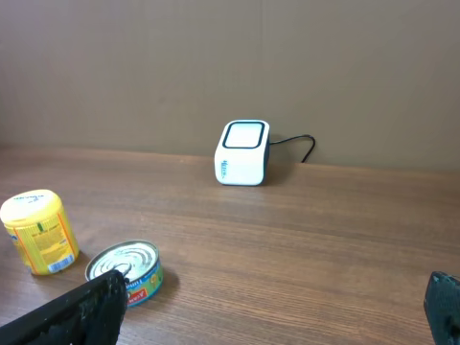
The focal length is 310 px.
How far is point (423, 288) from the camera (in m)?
0.327
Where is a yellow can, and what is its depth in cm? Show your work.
Position in the image: (33, 214)
Opposite edges: (22, 194), (60, 269)
Size in the image = sqrt((60 - 22)^2 + (269 - 194)^2) = 84 px
Actual size: about 9.8 cm
Depth = focal length * actual size / size in the image = 310 * 9.8 / 84 = 36.2 cm
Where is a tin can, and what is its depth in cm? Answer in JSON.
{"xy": [130, 258], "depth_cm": 34.0}
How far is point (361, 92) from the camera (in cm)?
57.7
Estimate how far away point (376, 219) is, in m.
0.449
